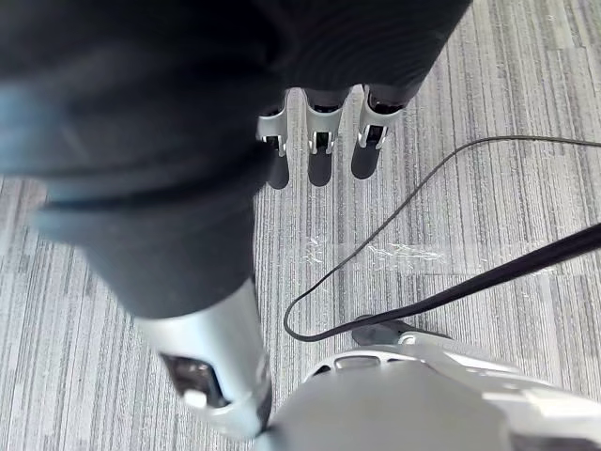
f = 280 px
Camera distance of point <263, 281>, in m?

About 0.641 m

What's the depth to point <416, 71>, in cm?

About 8.2 cm

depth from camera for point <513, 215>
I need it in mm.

About 576 mm

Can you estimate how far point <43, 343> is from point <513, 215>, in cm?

About 114.2 cm

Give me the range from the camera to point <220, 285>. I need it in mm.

About 66 mm

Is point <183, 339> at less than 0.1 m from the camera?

Yes

